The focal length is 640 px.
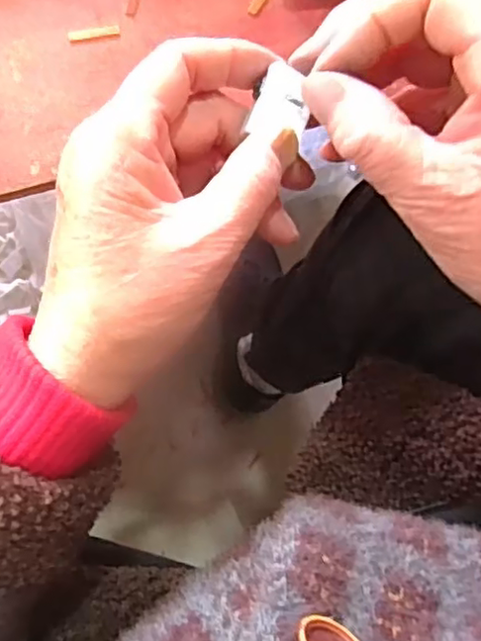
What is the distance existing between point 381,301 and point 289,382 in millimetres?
208

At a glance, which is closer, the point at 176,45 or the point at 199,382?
the point at 176,45

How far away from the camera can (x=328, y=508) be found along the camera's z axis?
23.3 cm

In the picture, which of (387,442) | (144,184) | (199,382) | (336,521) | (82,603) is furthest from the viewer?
(199,382)

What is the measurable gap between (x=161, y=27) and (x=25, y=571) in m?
0.22

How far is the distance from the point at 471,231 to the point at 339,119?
54 millimetres

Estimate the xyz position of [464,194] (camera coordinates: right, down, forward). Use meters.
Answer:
(0.066, -0.039, 0.211)

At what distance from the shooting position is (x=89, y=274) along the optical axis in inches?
7.54

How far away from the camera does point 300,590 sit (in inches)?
7.92

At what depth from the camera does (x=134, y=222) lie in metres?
0.19

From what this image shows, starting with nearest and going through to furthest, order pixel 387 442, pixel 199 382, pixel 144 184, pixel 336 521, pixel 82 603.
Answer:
1. pixel 144 184
2. pixel 336 521
3. pixel 82 603
4. pixel 387 442
5. pixel 199 382

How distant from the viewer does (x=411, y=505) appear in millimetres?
374

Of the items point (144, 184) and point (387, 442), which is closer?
point (144, 184)

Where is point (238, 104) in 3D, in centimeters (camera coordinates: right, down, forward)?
(-0.3, -7.8, 23.2)

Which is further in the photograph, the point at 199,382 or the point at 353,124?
the point at 199,382

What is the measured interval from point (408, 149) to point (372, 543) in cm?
13.0

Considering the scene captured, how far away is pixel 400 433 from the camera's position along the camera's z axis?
14.36 inches

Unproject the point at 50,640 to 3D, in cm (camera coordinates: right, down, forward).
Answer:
(-9.4, 15.6, 29.9)

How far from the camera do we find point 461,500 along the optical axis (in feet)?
1.20

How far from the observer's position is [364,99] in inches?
8.32

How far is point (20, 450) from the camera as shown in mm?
195

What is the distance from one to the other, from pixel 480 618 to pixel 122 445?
57.2cm

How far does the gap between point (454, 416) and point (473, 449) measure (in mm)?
18
